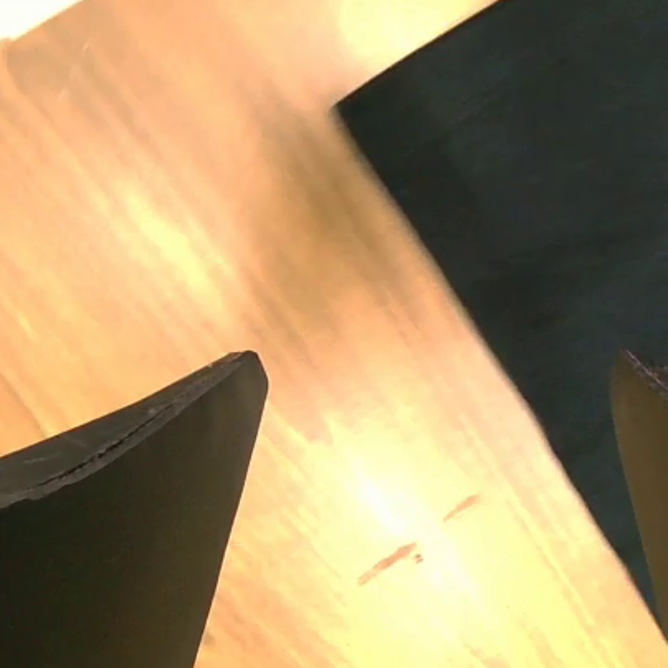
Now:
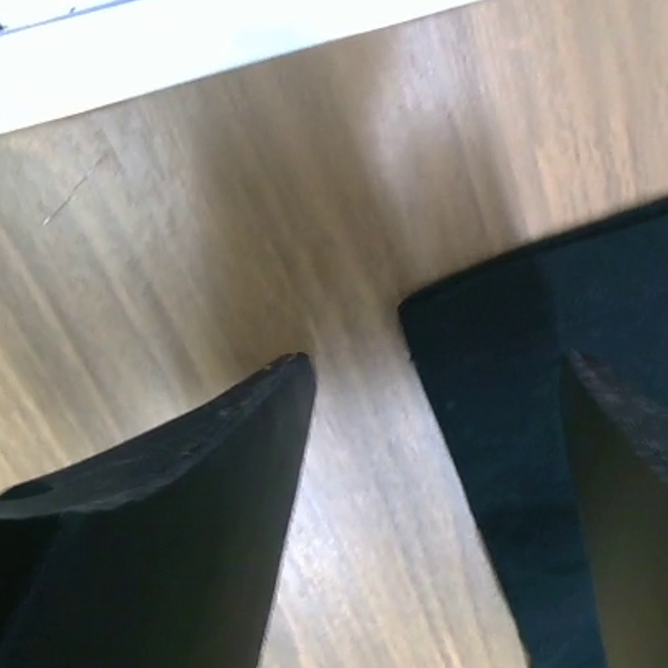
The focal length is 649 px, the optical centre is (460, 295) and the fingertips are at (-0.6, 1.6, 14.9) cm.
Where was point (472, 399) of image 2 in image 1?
[422, 185]
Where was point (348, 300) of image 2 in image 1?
[300, 116]
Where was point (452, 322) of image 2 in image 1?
[388, 118]
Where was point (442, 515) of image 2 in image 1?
[427, 297]
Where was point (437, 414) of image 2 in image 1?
[398, 200]
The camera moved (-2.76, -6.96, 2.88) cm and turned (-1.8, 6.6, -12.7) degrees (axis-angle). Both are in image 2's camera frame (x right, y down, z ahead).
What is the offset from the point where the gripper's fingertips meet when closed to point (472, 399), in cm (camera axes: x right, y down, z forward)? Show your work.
Match in image 1: (422, 185)
Lens distortion: small
Without the rotation = (422, 185) rotated by (1.8, -6.6, 12.7) degrees = (374, 149)
Disparity in y = 149 - 399 = -250 px
Pixels from centre = 149 - 295 = -146 px
Depth = (focal length × move down - pixels from centre × move ahead) / disparity = (649 × (-6.96) - (-146) × 2.88) / (-250) = (-4517.04 - (-420.48)) / (-250) = -4096.56 / (-250) = 16.4 cm
Right of the camera = (x - centre x) × depth / focal length = (472 - 460) × 16.4 / 649 = 0.3 cm
Down from the camera = (y - centre y) × depth / focal length = (399 - 295) × 16.4 / 649 = 2.6 cm
From the fingertips = (right, down, depth) - fingertips = (0.3, 2.6, 16.4) - (-0.6, 1.6, 14.9) = (0.9, 1.0, 1.5) cm
Between the fingers? maybe
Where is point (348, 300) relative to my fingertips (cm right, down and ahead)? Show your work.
Match in image 1: (300, 116)
Lens distortion: small
Without the rotation = (300, 116) rotated by (1.8, -6.6, 12.7) degrees = (265, 47)
Disparity in y = 47 - 300 = -253 px
Pixels from centre = 47 - 295 = -248 px
Depth = (focal length × move down - pixels from centre × move ahead) / disparity = (649 × (-6.96) - (-248) × 2.88) / (-253) = (-4517.04 - (-714.24)) / (-253) = -3802.8 / (-253) = 15.0 cm
Right of the camera = (x - centre x) × depth / focal length = (348 - 460) × 15.0 / 649 = -2.6 cm
Down from the camera = (y - centre y) × depth / focal length = (300 - 295) × 15.0 / 649 = 0.1 cm
From the fingertips = (right, down, depth) - fingertips = (-2.6, 0.1, 15.0) - (-0.6, 1.6, 14.9) = (-2.0, -1.5, 0.1) cm
Between the fingers? maybe
